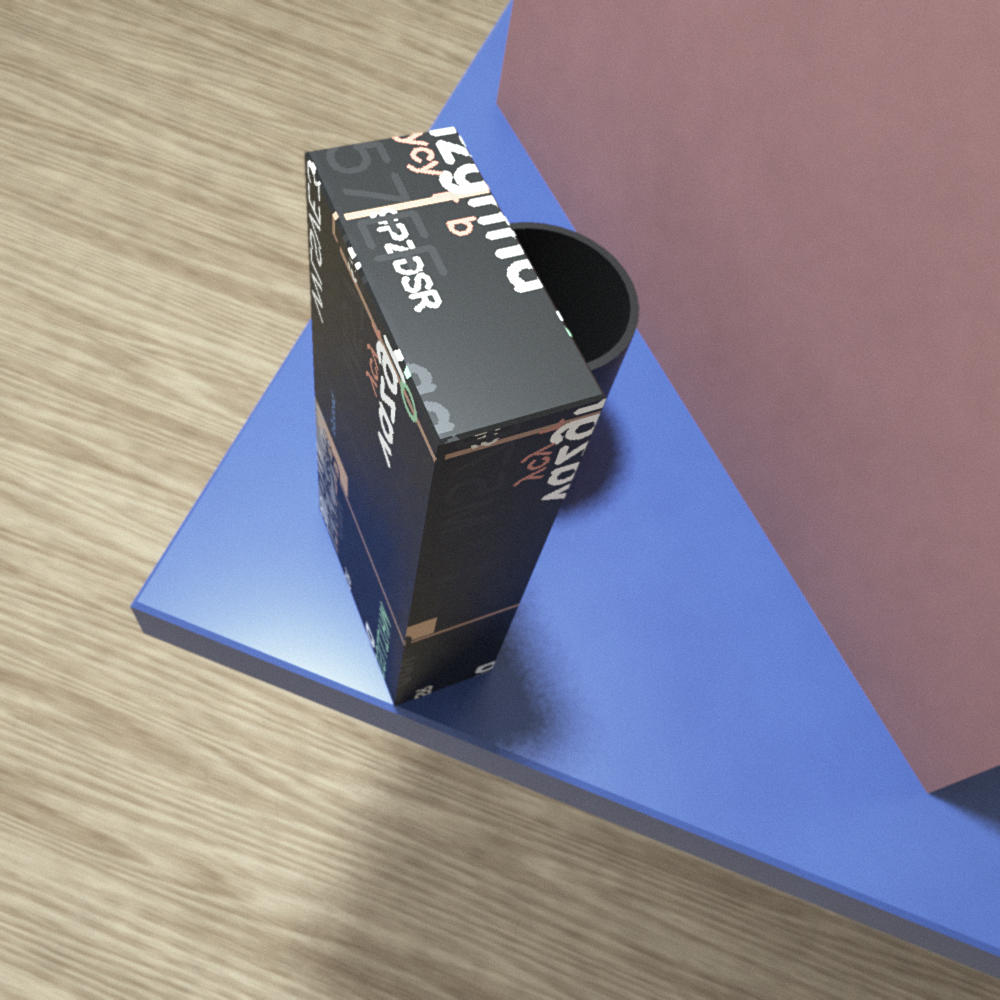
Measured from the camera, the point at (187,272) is 158.8 centimetres away.
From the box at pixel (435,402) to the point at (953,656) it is 21.3 centimetres.
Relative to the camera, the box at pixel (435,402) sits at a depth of 18.1 centimetres.
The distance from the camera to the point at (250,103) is 181.2 centimetres.
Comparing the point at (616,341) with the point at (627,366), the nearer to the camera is the point at (616,341).
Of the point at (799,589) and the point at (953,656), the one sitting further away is the point at (799,589).
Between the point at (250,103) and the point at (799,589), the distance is 175.9 centimetres.
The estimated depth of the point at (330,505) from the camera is 32.6 centimetres.
